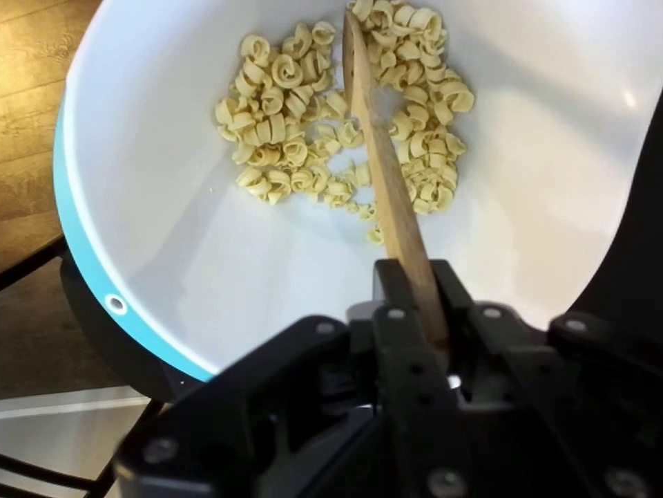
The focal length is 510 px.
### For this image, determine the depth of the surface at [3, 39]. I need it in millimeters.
1257 millimeters

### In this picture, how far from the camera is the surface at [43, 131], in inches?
53.0 inches

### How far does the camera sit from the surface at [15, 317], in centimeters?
161.9 centimeters

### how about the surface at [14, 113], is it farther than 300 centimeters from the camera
no

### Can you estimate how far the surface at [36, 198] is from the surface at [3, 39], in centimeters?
41.9 centimeters

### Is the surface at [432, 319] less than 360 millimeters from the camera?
yes

